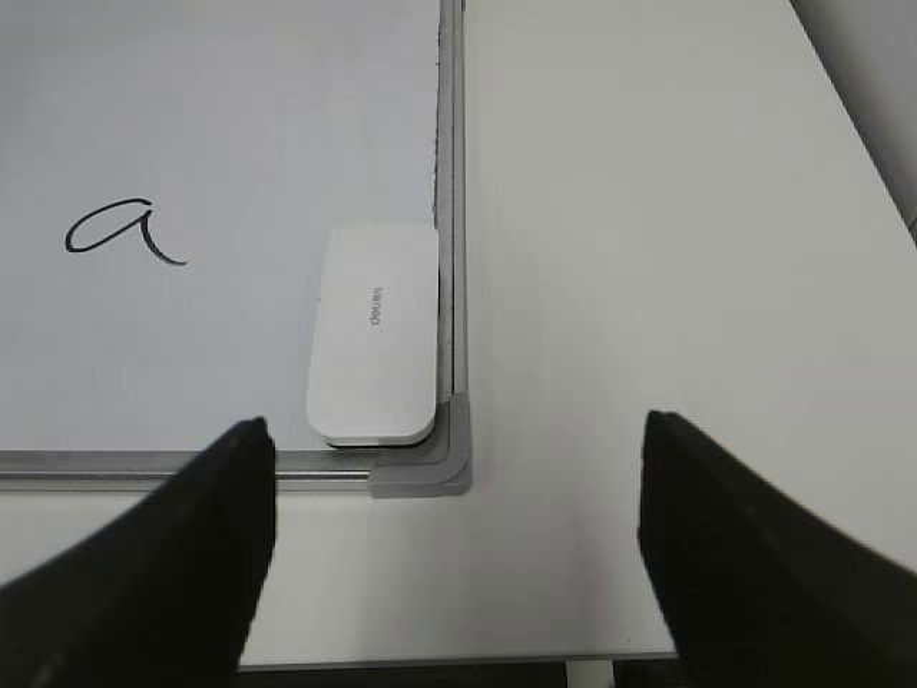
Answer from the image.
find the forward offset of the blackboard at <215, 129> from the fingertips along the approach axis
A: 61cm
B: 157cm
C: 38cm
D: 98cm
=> C
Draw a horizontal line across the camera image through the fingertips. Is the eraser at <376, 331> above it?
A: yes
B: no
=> A
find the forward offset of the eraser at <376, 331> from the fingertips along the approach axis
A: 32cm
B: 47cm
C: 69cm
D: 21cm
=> D
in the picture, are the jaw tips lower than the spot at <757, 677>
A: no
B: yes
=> A
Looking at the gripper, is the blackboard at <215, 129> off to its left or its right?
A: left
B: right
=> A
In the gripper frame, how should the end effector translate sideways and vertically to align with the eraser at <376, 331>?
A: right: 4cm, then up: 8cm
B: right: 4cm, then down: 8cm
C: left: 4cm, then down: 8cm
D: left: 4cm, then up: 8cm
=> C
